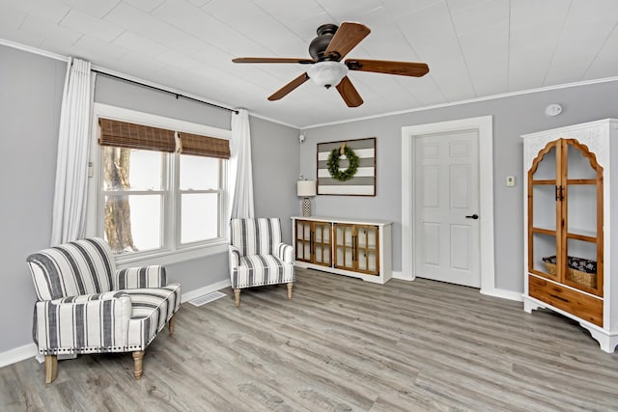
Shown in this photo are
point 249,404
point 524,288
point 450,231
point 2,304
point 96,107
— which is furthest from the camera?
point 450,231

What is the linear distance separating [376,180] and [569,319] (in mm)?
2665

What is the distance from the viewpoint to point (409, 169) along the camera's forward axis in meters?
4.07

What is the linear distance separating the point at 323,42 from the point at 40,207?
2.55 m

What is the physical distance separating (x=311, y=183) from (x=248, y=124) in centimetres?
140

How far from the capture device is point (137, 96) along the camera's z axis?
115 inches

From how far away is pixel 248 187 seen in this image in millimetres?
4008

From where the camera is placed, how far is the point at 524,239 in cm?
313

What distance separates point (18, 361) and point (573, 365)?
13.7ft

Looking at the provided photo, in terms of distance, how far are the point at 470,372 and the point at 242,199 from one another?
3.08m

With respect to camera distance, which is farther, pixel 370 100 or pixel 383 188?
pixel 383 188

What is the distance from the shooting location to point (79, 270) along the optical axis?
85.1 inches

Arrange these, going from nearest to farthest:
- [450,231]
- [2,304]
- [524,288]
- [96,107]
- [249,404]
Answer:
[249,404]
[2,304]
[96,107]
[524,288]
[450,231]

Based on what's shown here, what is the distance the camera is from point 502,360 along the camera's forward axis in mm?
2191

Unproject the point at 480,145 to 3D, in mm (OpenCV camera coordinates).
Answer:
(2136, -758, 3586)

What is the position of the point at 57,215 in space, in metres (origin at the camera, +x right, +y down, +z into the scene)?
(-2.07, 0.08, 2.37)

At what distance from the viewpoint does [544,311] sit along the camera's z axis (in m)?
3.06

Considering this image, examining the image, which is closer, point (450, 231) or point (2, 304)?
point (2, 304)

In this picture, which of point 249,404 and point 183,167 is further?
point 183,167

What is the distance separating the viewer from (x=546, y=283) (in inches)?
112

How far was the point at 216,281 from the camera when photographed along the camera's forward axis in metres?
3.75

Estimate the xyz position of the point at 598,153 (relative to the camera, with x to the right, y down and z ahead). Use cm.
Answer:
(244, -44, 242)

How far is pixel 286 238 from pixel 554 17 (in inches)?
159
